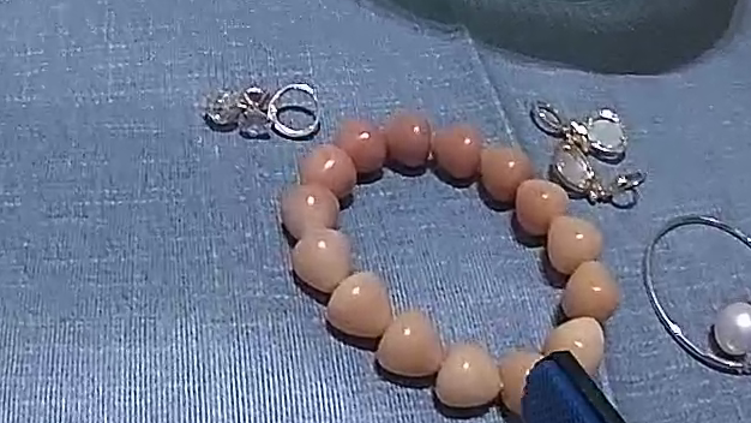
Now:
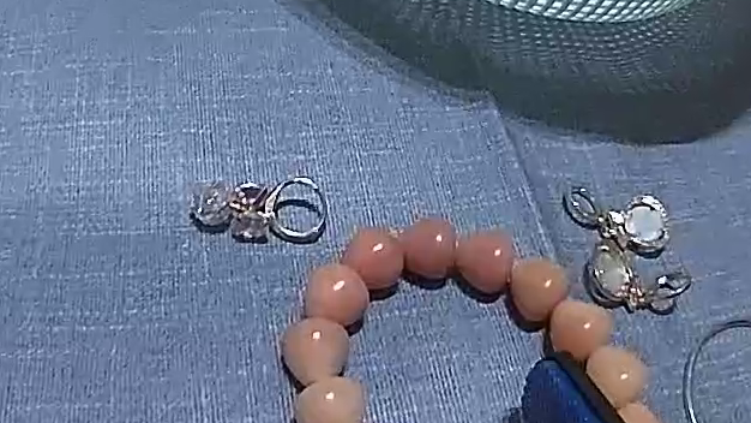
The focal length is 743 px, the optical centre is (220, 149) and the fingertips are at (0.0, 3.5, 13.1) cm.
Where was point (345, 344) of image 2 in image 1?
[336, 211]
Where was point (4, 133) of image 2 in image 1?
[42, 56]
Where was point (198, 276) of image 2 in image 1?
[210, 163]
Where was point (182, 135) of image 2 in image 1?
[197, 55]
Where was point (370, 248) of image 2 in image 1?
[356, 136]
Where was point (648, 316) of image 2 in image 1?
[609, 208]
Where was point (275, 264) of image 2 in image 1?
[276, 155]
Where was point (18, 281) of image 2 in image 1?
[54, 168]
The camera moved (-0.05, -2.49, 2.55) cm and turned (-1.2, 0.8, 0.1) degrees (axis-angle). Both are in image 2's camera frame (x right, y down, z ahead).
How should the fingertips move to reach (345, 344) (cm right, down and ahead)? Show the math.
Match in image 1: (336, 211)
Lens distortion: small
With the camera's turn undone = (336, 211) rotated by (1.2, -0.8, -0.1) degrees = (325, 195)
Shift in y = 195 - 344 = -149 px
Pixels from centre = 195 - 149 = 46 px
Depth = (focal length * move down - pixels from centre * move ahead) / shift = (743 * (-2.49) - 46 * 2.55) / (-149) = (-1850.07 - 117.3) / (-149) = -1967.37 / (-149) = 13.2 cm
Right of the camera ~ 2.3 cm
Down from the camera ~ 3.6 cm
From the fingertips = (right, down, depth) - fingertips = (2.3, 3.6, 13.2) - (0.0, 3.5, 13.1) = (2.3, 0.1, 0.1) cm
Is that point where the fingertips would close? maybe
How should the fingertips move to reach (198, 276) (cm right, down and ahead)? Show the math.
Match in image 1: (210, 163)
Lens distortion: small
With the camera's turn undone = (210, 163) rotated by (1.2, -0.8, -0.1) degrees = (200, 147)
Shift in y = 147 - 276 = -129 px
Pixels from centre = 147 - 149 = -2 px
Depth = (focal length * move down - pixels from centre * move ahead) / shift = (743 * (-2.49) - (-2) * 2.55) / (-129) = (-1850.07 - (-5.1)) / (-129) = -1844.97 / (-129) = 14.3 cm
Right of the camera = (x - centre x) * depth / focal length = (198 - 220) * 14.3 / 743 = -0.4 cm
Down from the camera = (y - centre y) * depth / focal length = (276 - 149) * 14.3 / 743 = 2.4 cm
From the fingertips = (right, down, depth) - fingertips = (-0.4, 2.4, 14.3) - (0.0, 3.5, 13.1) = (-0.4, -1.1, 1.2) cm
Is that point where the fingertips would close? maybe
